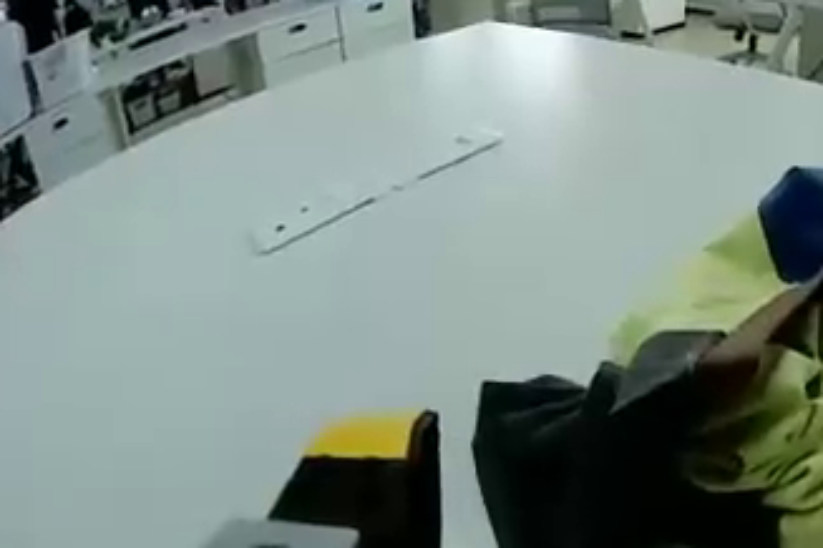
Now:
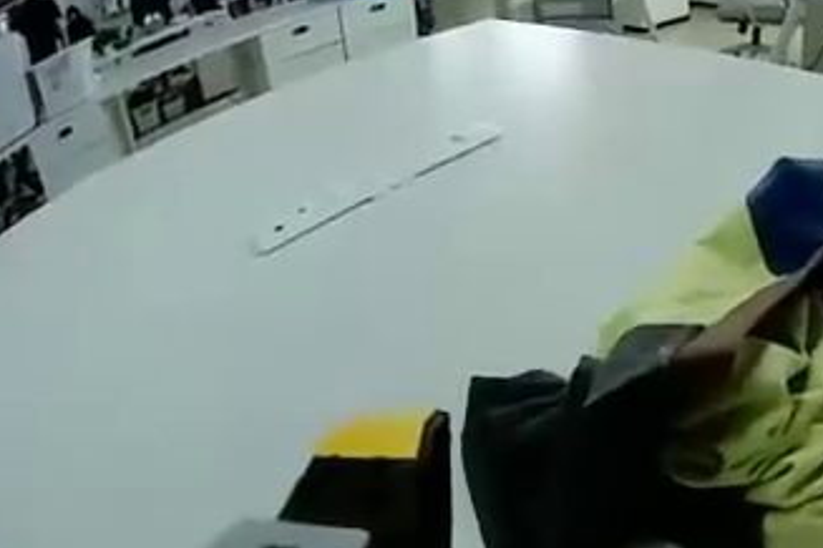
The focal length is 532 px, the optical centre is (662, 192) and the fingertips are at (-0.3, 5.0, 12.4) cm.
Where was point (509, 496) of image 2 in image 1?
[527, 502]
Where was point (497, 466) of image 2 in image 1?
[511, 471]
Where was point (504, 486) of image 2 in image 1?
[520, 492]
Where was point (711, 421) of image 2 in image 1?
[730, 426]
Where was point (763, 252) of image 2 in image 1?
[774, 260]
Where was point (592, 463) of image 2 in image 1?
[614, 468]
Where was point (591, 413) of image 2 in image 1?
[618, 419]
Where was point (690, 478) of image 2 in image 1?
[711, 482]
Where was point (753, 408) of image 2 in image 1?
[772, 413]
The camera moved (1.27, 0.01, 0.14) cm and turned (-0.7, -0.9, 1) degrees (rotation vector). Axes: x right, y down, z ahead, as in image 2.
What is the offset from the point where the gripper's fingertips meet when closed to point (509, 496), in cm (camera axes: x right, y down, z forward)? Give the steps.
In image 1: (527, 502)
Lens distortion: too large to triangulate
Estimated depth: about 19.8 cm
Right of the camera: about -6.7 cm
Down from the camera: about 13.4 cm
From the fingertips = (right, down, depth) - fingertips = (-6.7, 13.4, 19.8) - (-0.3, 5.0, 12.4) = (-6.4, 8.4, 7.4) cm
Between the fingers? no
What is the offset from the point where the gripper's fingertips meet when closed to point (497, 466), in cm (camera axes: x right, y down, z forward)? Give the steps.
In image 1: (511, 471)
Lens distortion: too large to triangulate
Estimated depth: about 21.2 cm
Right of the camera: about -7.6 cm
Down from the camera: about 12.6 cm
From the fingertips = (right, down, depth) - fingertips = (-7.6, 12.6, 21.2) - (-0.3, 5.0, 12.4) = (-7.3, 7.6, 8.8) cm
Between the fingers? no
